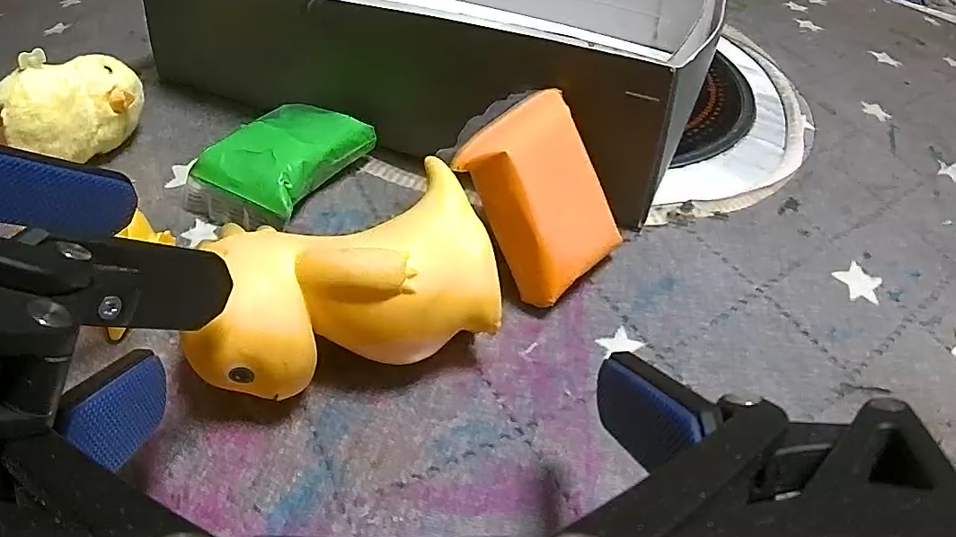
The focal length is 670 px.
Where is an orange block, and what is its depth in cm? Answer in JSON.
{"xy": [548, 193], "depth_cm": 21.2}
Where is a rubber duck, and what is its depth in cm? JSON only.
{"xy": [364, 292], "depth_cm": 17.4}
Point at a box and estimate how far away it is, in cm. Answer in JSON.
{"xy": [407, 75], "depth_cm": 27.1}
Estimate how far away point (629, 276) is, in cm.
23.1
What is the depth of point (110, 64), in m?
0.298
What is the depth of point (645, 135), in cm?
22.9
